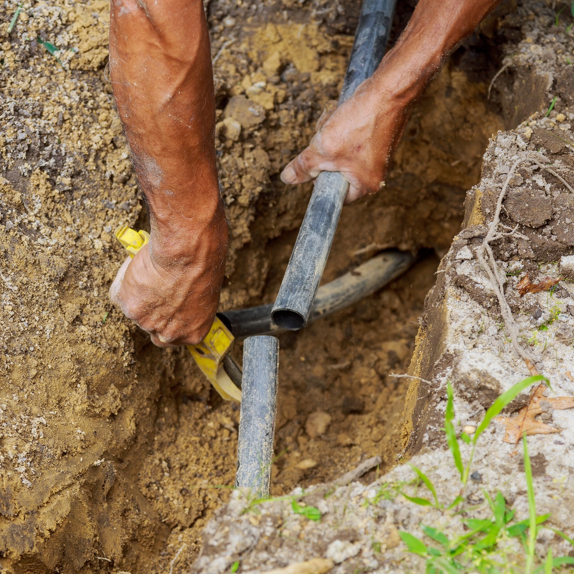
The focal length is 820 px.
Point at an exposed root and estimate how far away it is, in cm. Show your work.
Pixel: (493, 263)
Endpoints: (513, 164), (532, 373)
Size in the image = √((532 - 513)² + (373 - 164)²) = 210 px
True size ≈ 18.2 cm
Distance from the camera = focal length × true size / size in the image = 820 × 18.2 / 210 = 71.1 cm
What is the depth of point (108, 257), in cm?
85.2
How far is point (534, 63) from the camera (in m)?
0.898
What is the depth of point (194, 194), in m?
0.704
